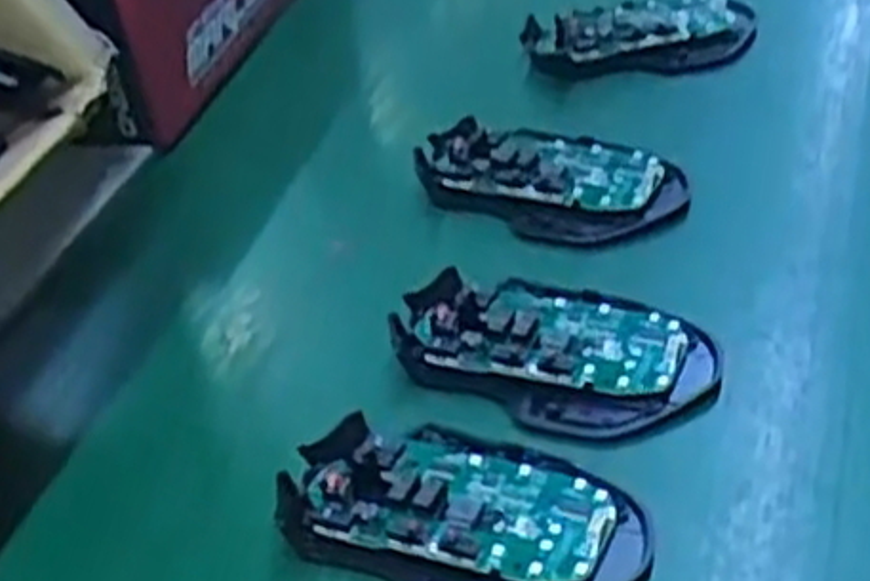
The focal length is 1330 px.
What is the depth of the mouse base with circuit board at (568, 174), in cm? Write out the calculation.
Edges: (413, 157), (690, 204)
True span ≈ 12.0 cm
Span in pixels = √((690 - 413)² + (204 - 157)²) = 281 px
Distance = focal length × true span / span in pixels = 1330 × 12.0 / 281 = 56.8 cm
